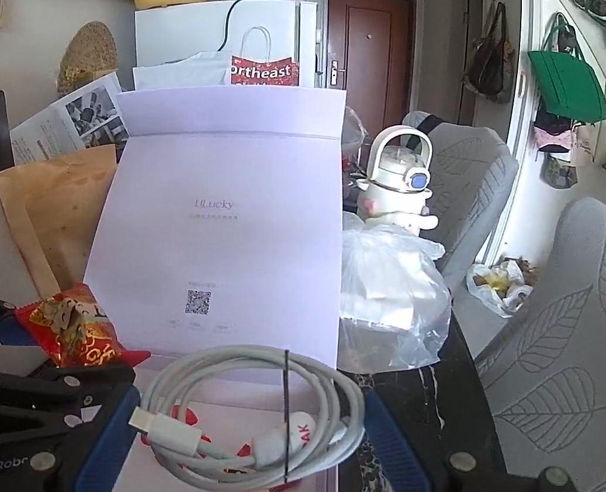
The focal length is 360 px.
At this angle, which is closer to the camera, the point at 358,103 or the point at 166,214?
the point at 166,214

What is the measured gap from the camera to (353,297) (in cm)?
28.6

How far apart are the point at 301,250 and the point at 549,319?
0.331 m

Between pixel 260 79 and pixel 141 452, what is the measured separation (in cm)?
90.3

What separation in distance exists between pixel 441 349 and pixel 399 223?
17.0cm

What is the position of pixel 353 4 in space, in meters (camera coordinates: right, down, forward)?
(0.629, -2.573, 3.166)

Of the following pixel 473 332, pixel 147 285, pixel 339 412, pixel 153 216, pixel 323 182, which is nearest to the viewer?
pixel 339 412

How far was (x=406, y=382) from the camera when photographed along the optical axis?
0.330 m

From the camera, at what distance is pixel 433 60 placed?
304.1cm

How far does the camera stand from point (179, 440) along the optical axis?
3.57 inches

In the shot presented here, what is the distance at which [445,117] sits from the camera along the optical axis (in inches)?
118.31

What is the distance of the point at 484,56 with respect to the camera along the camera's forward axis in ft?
5.762

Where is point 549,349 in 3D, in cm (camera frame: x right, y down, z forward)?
(30.7, 11.2, 35.1)

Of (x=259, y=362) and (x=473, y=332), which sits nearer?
(x=259, y=362)

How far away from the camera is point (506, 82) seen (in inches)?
64.94

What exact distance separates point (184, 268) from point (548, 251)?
2314 mm

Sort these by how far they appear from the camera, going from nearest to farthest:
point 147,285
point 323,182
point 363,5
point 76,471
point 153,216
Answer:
point 76,471
point 147,285
point 153,216
point 323,182
point 363,5

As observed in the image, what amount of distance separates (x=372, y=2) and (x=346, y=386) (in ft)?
13.459

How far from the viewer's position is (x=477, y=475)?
63 mm

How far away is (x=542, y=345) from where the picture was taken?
36.2cm

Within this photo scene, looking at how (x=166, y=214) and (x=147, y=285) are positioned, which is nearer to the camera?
(x=147, y=285)

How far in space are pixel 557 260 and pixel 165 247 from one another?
45.5cm

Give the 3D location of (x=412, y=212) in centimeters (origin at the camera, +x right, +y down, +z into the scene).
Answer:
(14.9, -4.7, 47.0)
